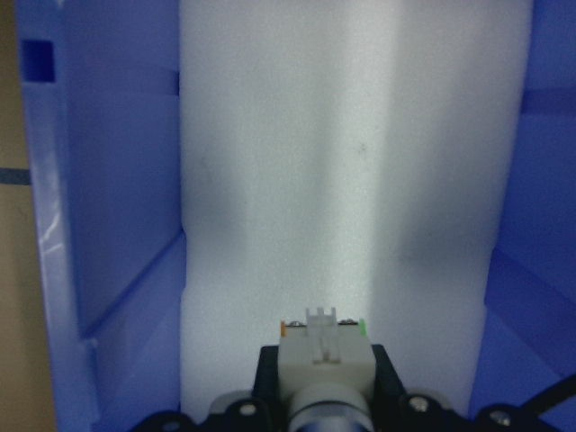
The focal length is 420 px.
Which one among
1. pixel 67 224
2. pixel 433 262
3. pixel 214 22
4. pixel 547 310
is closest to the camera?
pixel 67 224

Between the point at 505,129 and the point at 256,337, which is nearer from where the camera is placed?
the point at 505,129

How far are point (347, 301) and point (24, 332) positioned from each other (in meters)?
0.221

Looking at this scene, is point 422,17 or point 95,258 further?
point 422,17

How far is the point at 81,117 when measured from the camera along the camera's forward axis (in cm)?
12.6

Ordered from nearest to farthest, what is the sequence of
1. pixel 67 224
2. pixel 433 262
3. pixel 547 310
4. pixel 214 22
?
pixel 67 224 < pixel 547 310 < pixel 214 22 < pixel 433 262

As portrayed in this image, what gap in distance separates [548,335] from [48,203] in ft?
0.708

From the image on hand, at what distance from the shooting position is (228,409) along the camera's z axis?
0.111 metres

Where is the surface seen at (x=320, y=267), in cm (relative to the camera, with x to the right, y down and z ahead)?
(1.8, 3.2, 25.5)

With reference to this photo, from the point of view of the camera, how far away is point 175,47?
0.217 metres

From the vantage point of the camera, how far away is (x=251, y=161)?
0.240 meters

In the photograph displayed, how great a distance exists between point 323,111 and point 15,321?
249mm

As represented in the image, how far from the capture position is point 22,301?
0.279 metres

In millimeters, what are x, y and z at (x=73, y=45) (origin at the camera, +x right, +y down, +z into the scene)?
(-62, -49, 118)

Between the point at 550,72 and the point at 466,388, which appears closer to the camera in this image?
the point at 550,72

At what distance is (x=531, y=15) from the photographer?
0.222 m

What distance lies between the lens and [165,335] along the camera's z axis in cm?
22.9

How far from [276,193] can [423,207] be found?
0.087 meters

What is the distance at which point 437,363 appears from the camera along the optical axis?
27.1 cm

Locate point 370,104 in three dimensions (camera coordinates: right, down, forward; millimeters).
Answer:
(44, -62, 233)

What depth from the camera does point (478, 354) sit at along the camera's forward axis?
26.8cm

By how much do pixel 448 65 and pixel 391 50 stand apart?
0.033 meters

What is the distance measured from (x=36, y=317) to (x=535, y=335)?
0.304 meters
